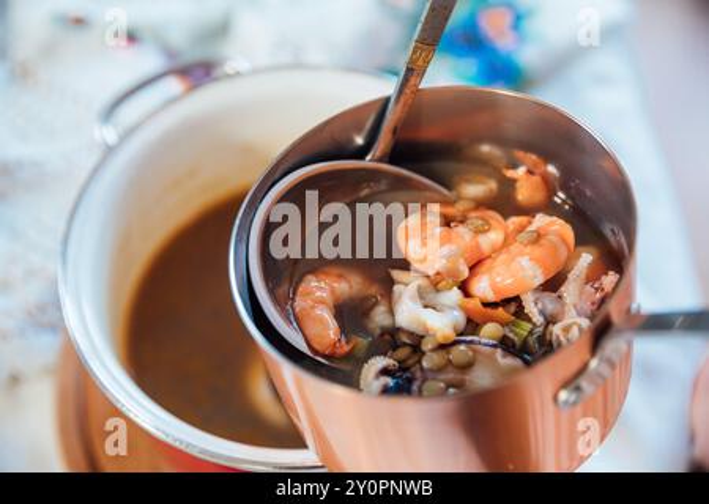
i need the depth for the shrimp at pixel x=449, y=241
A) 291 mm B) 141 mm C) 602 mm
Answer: C)
